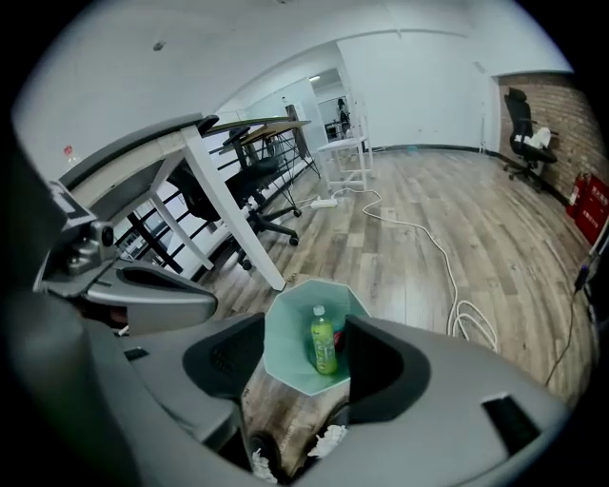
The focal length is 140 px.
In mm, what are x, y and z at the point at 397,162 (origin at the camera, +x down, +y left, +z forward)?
(-1080, -1230, 1550)

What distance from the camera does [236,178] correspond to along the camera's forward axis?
1.971ft

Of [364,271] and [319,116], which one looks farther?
[319,116]

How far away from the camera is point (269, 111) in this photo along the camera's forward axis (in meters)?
3.346

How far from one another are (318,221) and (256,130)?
30.84 inches

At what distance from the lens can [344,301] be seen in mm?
328

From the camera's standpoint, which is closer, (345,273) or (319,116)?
(345,273)

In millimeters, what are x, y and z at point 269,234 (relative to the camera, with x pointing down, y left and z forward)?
(-77, 262, 1105)

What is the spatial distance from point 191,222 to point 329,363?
4.321 ft

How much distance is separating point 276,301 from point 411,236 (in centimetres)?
74.9

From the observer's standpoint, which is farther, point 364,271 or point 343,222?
point 343,222

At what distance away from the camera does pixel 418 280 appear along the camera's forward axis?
1.620 ft

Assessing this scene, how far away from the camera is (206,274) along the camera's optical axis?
3.184ft

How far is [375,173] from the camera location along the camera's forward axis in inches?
56.00

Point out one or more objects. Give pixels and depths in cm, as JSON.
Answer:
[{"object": "pale cap", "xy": [319, 311], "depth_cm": 36.9}]

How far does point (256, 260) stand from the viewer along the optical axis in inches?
21.39

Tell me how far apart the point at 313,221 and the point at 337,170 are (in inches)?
48.36

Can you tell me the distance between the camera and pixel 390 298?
1.607ft
